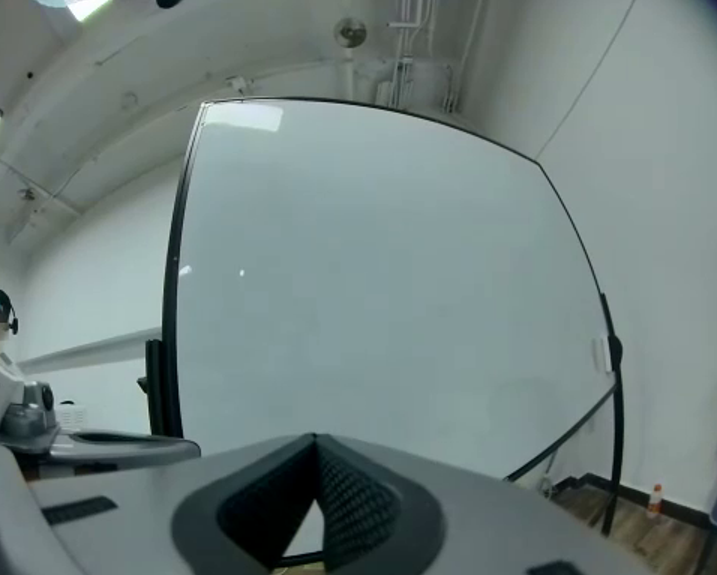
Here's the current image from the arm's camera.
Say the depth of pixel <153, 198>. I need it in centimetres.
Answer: Its depth is about 134.0 cm.
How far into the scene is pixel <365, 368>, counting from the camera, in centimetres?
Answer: The depth is 30.3 cm.
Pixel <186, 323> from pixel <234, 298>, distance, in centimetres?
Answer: About 7.6 cm, straight-line.
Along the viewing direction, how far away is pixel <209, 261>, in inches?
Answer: I'd estimate 11.4 in.
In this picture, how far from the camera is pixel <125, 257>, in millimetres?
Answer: The depth is 1193 mm.
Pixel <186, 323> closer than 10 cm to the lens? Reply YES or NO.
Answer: NO
